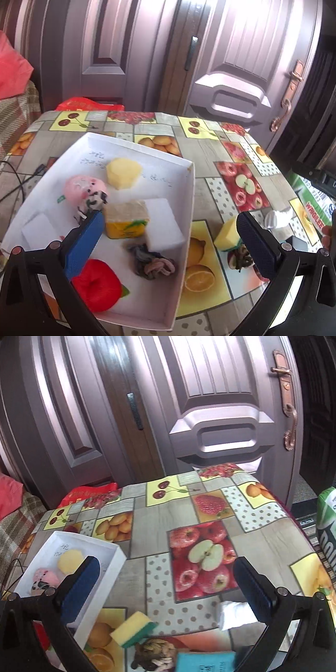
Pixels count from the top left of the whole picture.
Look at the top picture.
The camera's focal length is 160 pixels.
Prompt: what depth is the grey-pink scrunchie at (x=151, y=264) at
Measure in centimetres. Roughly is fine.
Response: 17 cm

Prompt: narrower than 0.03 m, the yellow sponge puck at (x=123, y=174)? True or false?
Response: false

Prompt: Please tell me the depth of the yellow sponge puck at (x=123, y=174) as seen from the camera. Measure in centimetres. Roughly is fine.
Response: 28 cm

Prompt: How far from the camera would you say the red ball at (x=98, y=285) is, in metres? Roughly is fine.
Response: 0.13 m

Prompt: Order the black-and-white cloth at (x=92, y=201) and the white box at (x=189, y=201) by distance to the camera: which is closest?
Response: the black-and-white cloth

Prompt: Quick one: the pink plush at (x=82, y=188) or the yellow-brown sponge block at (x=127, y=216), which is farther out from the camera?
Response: the pink plush

